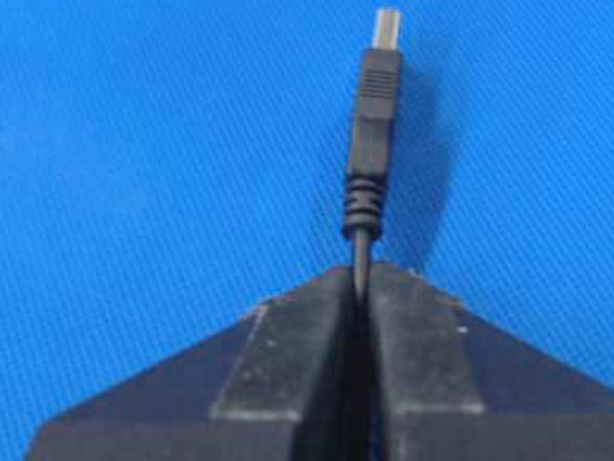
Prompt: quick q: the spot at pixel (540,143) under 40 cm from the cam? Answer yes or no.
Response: Yes

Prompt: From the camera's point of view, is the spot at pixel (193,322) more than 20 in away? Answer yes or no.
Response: No

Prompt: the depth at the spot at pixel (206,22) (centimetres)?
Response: It's 21.0 cm away.

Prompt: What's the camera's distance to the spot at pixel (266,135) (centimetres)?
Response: Looks like 19.4 cm.

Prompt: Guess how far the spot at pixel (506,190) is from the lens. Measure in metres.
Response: It's roughly 0.183 m from the lens.

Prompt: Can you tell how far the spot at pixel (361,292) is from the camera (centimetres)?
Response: Around 15.4 cm.

